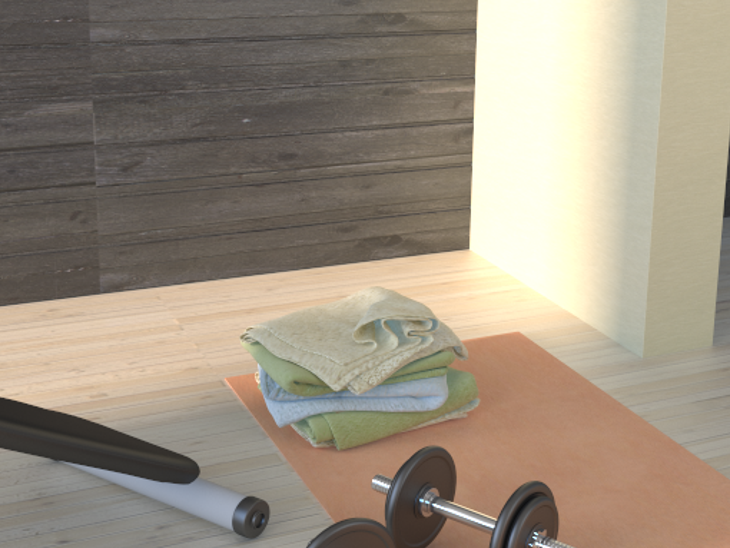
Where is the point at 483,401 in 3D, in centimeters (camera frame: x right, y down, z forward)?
(25, 26, 266)

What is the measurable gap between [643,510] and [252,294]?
1.36m

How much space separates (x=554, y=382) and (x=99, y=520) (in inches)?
40.0

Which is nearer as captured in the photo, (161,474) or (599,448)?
(161,474)

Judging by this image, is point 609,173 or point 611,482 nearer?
point 611,482

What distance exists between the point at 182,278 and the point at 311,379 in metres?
1.00

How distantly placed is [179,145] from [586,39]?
1054 millimetres

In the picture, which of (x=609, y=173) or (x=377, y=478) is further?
(x=609, y=173)

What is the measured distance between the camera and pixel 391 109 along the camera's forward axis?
3.43m

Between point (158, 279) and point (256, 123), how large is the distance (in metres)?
0.47

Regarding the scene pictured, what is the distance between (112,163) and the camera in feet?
10.5

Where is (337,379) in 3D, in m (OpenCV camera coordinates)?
(-0.05, 0.20, 2.42)

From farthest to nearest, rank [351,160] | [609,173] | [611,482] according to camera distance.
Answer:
[351,160] > [609,173] > [611,482]

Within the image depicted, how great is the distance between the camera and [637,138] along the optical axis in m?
2.79

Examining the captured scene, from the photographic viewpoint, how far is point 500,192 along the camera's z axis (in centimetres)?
343

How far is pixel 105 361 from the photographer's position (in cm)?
287

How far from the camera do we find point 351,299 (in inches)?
109

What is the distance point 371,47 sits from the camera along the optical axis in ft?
11.0

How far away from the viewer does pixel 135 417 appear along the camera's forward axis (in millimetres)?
2600

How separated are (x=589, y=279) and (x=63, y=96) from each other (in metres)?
1.34

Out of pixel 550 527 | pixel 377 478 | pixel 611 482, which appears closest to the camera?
pixel 550 527

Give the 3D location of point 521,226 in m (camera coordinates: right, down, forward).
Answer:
(0.41, -0.12, 3.35)

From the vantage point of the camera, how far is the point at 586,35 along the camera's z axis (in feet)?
9.62
